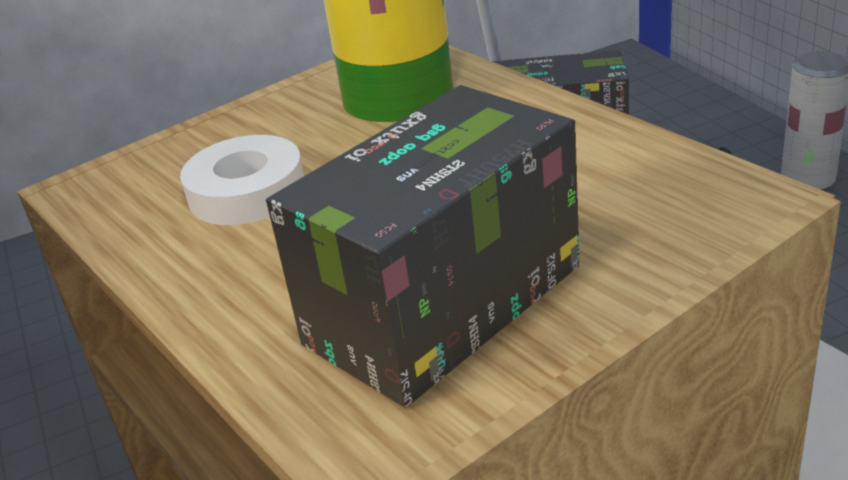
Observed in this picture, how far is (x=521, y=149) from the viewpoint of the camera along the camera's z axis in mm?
418

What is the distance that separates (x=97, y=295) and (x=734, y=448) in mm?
419

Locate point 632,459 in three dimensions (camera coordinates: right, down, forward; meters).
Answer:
(0.100, 0.105, 0.469)

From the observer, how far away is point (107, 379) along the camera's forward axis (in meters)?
0.657

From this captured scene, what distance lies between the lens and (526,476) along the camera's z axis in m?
0.415

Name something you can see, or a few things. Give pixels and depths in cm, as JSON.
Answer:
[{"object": "box", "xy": [429, 237], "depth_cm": 38.7}]

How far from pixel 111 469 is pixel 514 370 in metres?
0.480

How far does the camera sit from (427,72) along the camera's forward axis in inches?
24.42

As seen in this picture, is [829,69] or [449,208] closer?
[449,208]

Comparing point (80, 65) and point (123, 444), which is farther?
point (80, 65)

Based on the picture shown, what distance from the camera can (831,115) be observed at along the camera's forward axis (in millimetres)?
939

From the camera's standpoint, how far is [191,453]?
0.591m

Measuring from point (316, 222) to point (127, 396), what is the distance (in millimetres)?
312

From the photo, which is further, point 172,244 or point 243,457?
point 243,457

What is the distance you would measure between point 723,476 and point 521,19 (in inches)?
32.38

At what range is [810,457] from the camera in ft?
2.342

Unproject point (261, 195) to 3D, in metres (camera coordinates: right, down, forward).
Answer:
(-0.090, -0.025, 0.544)

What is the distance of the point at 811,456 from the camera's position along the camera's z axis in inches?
28.13
